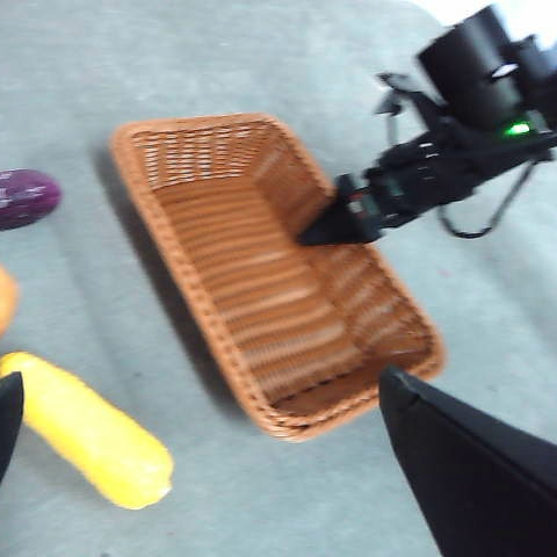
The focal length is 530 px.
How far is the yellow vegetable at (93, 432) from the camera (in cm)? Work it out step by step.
Real size ≈ 13.5 cm
Edges: (8, 354), (162, 496)
Size in pixels = sqrt((162 - 8)^2 + (496 - 354)^2) = 209 px
Depth = focal length * real size / size in pixels = 530 * 13.5 / 209 = 34.2 cm
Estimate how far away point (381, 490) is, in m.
0.42
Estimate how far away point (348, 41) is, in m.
0.83
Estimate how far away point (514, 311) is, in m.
0.59
